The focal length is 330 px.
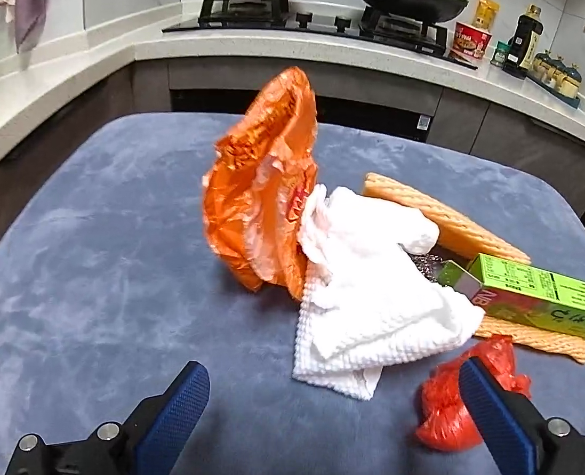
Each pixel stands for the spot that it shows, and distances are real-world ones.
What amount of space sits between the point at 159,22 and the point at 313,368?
107.0cm

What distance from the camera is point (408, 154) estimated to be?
373mm

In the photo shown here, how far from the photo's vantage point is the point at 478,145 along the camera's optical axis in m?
0.669

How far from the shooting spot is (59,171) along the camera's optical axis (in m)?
0.305

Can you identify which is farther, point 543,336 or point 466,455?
point 543,336

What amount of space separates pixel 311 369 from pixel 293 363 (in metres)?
0.023

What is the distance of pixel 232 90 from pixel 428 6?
52.4 centimetres

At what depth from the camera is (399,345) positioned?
0.141 metres

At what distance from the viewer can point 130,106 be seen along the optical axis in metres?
0.652

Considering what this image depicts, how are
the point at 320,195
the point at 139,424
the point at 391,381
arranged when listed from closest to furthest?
the point at 139,424 < the point at 391,381 < the point at 320,195

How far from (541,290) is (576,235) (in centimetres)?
24.5

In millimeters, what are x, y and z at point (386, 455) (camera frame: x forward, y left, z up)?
(141, -47, -115)

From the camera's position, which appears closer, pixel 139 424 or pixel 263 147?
pixel 139 424

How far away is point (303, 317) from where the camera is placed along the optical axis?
0.565 feet

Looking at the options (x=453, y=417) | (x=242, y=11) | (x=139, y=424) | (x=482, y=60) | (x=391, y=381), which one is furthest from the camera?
(x=482, y=60)

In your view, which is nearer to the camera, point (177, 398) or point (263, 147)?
point (177, 398)

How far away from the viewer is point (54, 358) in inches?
6.37

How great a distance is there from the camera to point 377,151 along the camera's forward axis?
0.369m

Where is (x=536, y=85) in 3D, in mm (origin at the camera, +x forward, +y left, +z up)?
(786, -783, 536)

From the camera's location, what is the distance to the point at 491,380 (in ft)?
0.273

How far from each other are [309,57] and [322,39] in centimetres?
5.6

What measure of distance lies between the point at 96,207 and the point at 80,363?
0.152 meters

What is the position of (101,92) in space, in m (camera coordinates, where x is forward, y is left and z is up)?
(0.518, 0.377, 0.286)
